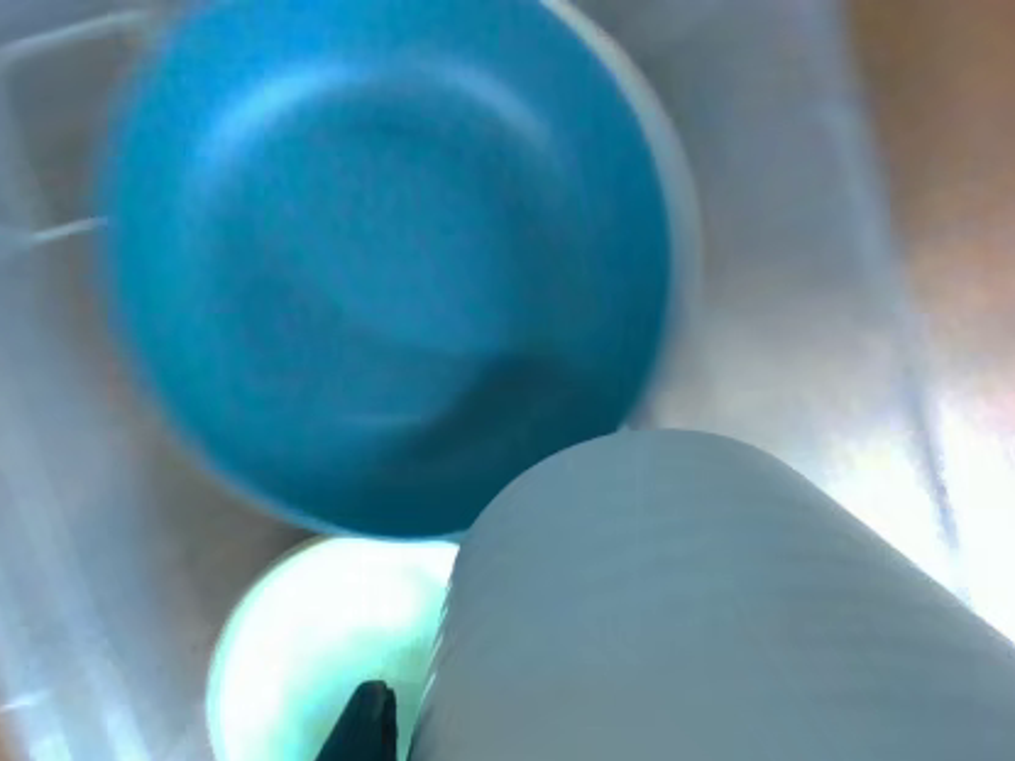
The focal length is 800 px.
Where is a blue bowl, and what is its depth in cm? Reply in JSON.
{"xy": [390, 255], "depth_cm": 31.9}
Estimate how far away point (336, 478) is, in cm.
29.3
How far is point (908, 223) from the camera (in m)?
0.377
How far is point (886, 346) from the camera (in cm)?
38.0
